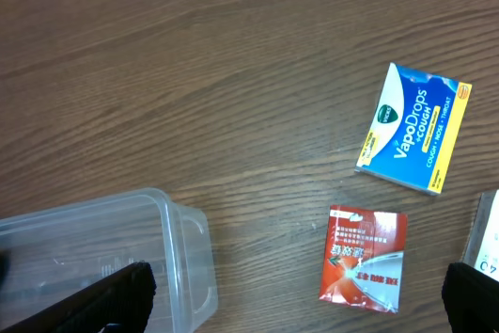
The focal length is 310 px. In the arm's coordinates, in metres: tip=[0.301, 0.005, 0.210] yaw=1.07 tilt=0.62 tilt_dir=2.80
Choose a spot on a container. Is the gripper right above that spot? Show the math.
Container: pixel (68, 244)
Spot straight below the gripper: (319, 241)
Gap right in the picture ≈ -0.289 m
Gap up in the picture ≈ -0.008 m
Picture right, in the arm's axes = (cos(yaw), sin(yaw)) = (cos(1.07), sin(1.07)) = (0.480, 0.877)
Picture up, in the arm's axes = (-sin(yaw), cos(yaw)) = (-0.877, 0.480)
Move = gap right · picture right + gap up · picture up = -0.289 · (0.480, 0.877) + (-0.008) · (-0.877, 0.480) = (-0.132, -0.257) m
Target = tip + move = (0.301, 0.005) + (-0.132, -0.257) = (0.169, -0.252) m
Distance to move = √((-0.132)² + (-0.257)²) = 0.289 m
Lined up (within 0.02 m)? 0.289 ≥ 0.02, so no
